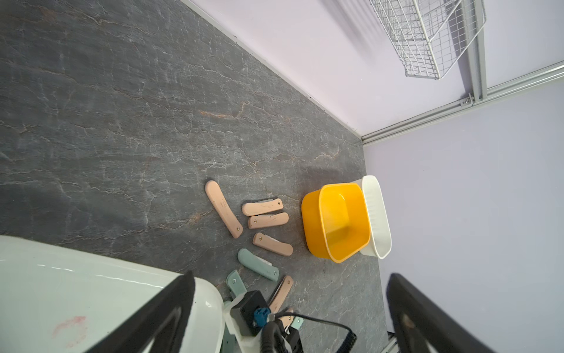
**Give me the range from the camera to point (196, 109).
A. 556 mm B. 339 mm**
B

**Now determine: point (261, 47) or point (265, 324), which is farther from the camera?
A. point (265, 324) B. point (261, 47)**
B

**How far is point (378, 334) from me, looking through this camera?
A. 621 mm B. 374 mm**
A

